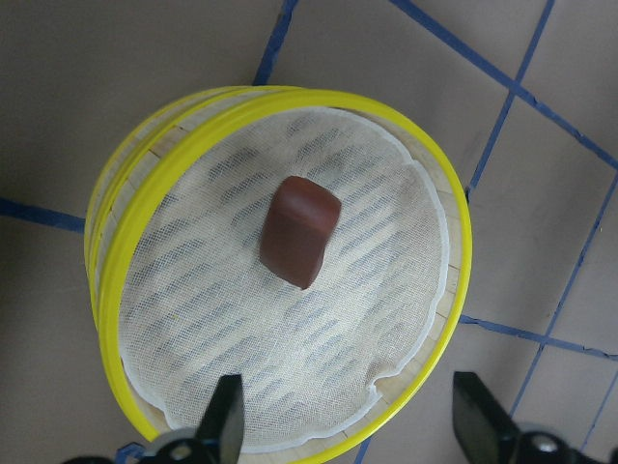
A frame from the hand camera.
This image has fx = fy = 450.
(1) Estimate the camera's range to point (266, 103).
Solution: roughly 7.9 in
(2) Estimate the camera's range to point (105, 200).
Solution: roughly 8.8 in
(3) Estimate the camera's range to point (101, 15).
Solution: roughly 10.5 in
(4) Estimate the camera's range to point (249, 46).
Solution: roughly 12.3 in
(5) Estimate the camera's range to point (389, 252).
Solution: roughly 11.9 in
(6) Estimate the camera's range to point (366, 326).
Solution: roughly 12.2 in
